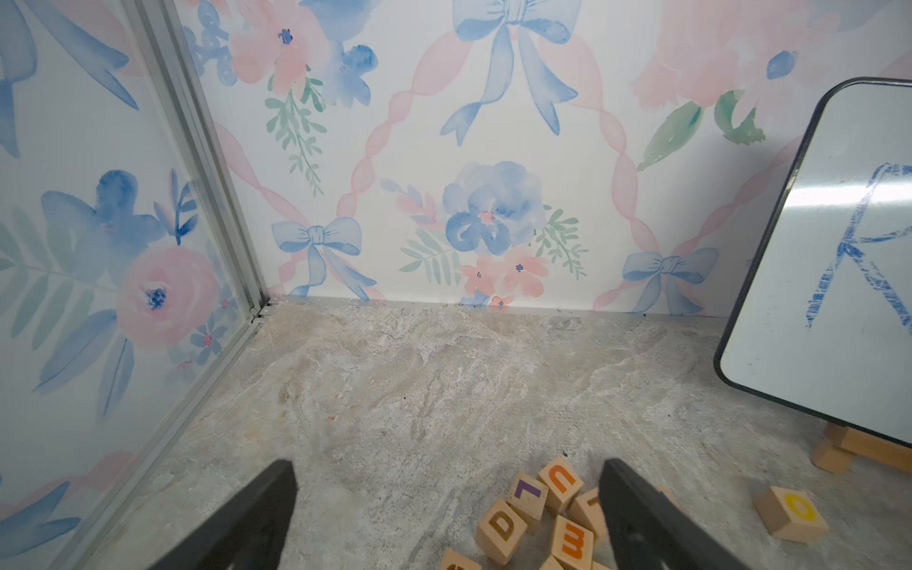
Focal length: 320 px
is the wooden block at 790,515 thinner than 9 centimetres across yes
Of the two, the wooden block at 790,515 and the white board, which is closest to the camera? the wooden block
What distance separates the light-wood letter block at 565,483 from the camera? 29 centimetres
